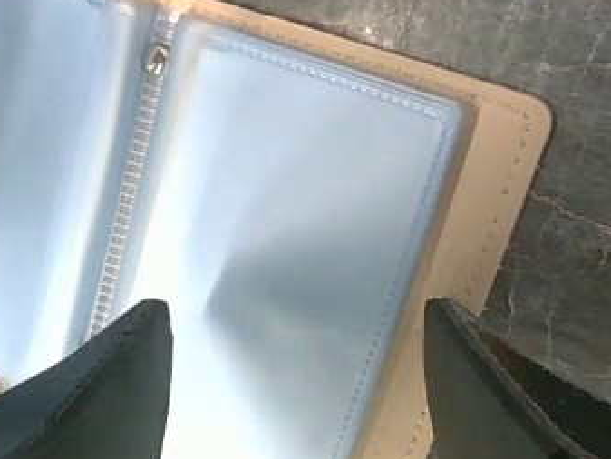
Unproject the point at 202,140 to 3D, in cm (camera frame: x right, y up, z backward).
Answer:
(-2.1, 1.8, -16.0)

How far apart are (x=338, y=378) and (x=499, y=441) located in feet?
0.227

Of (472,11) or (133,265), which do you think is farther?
(133,265)

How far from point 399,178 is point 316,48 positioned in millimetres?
31

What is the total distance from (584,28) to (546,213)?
3.3 centimetres

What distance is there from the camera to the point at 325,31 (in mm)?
154

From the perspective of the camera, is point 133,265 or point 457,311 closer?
point 457,311

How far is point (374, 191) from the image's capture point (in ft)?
0.490

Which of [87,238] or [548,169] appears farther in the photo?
[87,238]

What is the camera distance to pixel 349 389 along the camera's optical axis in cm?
16.0

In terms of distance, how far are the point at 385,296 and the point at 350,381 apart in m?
0.020

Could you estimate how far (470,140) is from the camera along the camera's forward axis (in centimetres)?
14.6

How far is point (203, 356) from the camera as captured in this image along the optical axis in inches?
6.70

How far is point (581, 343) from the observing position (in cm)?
14.6

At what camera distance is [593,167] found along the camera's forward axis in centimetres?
14.0

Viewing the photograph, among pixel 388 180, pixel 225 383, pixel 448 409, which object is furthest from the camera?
pixel 225 383

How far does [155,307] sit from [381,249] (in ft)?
0.146

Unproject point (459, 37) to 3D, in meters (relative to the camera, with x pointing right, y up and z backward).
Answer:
(0.029, 0.036, -0.145)

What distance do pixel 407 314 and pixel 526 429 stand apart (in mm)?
71

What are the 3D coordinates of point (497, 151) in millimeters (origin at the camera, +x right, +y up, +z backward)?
(36, 14, -145)

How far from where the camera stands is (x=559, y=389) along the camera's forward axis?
9.8cm

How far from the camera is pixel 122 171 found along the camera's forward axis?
17.0 cm

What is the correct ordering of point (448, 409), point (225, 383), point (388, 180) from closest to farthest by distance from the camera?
1. point (448, 409)
2. point (388, 180)
3. point (225, 383)
